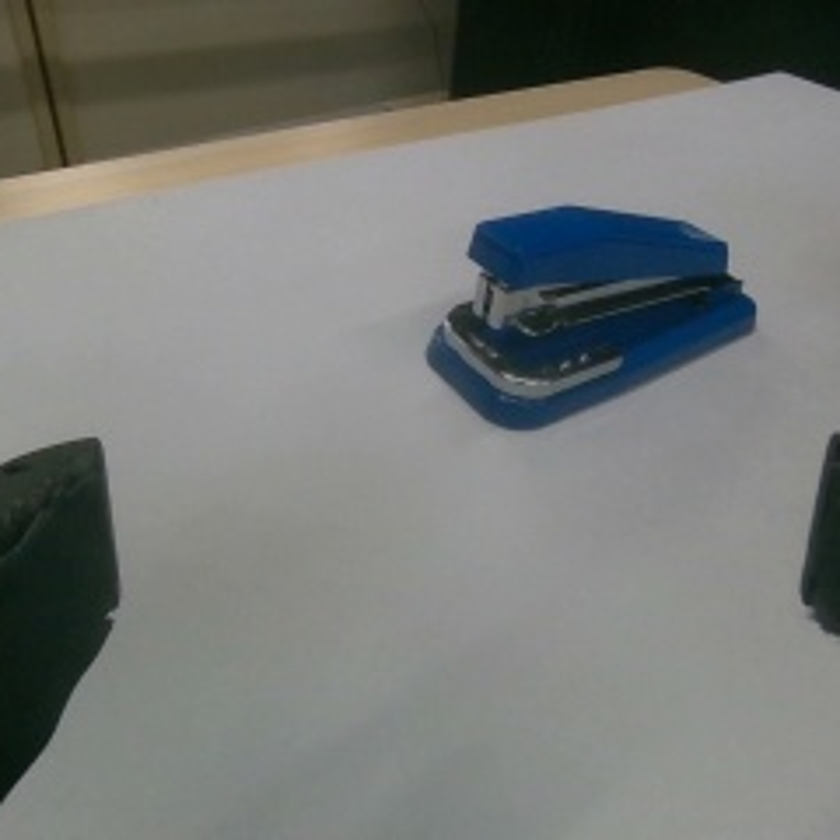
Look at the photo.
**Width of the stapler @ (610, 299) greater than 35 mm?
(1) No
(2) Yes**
(2) Yes

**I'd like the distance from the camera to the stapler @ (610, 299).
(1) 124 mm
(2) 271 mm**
(2) 271 mm

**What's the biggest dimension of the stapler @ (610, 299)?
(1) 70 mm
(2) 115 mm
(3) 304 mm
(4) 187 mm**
(2) 115 mm

